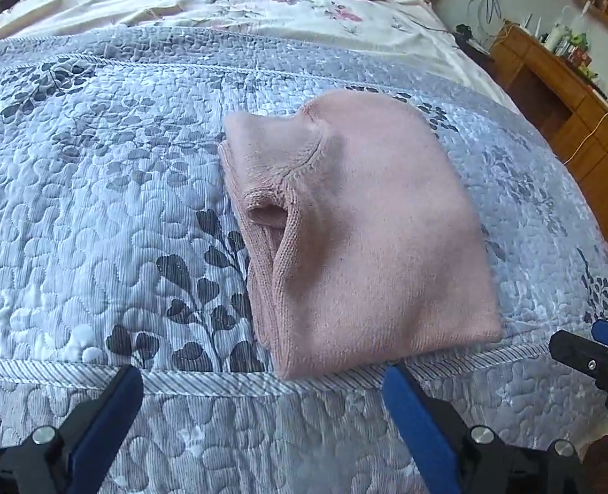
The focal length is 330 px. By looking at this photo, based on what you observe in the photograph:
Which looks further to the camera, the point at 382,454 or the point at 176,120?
the point at 176,120

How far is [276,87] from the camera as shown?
486mm

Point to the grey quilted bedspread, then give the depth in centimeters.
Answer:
[21, 209], 21.9 centimeters

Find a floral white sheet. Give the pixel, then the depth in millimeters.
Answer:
(261, 5), 733 millimeters

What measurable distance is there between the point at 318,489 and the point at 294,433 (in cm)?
4.8

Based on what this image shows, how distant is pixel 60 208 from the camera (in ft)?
0.783

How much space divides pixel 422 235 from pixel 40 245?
0.314m

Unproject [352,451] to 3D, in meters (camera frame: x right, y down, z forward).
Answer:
(0.041, 0.151, 0.210)

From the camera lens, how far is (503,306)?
1.049 feet

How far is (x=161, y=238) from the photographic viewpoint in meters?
0.247

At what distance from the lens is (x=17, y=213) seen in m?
0.216

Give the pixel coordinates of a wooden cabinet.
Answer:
(555, 75)

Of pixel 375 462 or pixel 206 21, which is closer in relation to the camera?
pixel 375 462

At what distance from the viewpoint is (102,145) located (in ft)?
0.986

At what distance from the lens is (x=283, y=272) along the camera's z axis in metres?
0.207

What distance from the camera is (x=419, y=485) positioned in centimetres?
20.9

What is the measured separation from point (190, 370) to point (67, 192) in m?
0.206

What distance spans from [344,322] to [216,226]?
0.145m

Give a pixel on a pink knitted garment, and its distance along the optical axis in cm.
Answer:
(374,241), 24.5 cm

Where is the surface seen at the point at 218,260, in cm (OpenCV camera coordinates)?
(-7.0, 1.0, 26.4)

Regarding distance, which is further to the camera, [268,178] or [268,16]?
[268,16]
